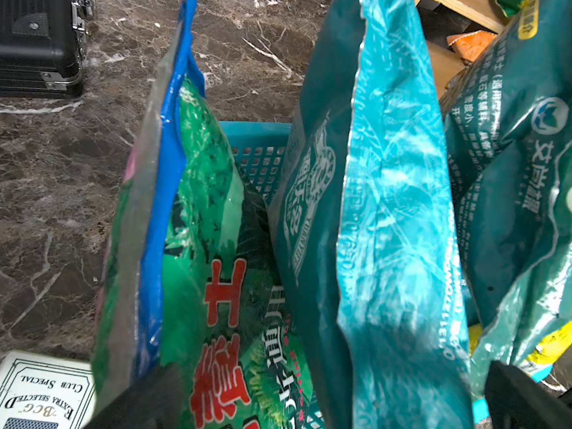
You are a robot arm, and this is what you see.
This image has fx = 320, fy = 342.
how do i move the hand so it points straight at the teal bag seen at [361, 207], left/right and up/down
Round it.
1 cm to the right / 4 cm up.
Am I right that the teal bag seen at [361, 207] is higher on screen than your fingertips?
Yes.
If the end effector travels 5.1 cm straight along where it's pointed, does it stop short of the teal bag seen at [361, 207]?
No.
